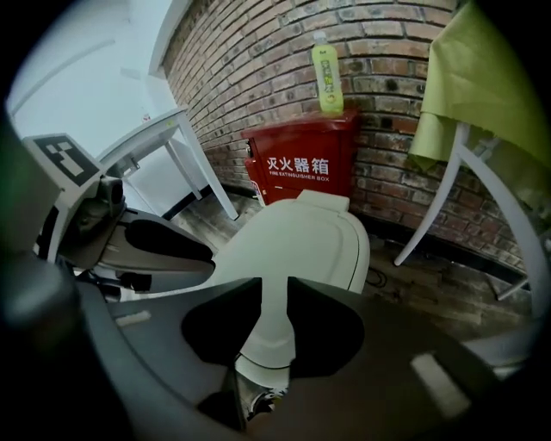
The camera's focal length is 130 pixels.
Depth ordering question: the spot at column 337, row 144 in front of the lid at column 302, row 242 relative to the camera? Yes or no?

No

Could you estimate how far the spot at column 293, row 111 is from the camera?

About 43.3 cm

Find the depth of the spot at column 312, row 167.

About 34.8 cm

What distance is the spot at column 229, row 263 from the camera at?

About 19.3 cm

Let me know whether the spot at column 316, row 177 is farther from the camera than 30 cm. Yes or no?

Yes

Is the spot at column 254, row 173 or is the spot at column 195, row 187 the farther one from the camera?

The spot at column 195, row 187

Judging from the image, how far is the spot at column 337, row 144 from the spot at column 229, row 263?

About 33.0 cm

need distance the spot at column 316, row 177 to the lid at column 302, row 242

About 24.5 cm

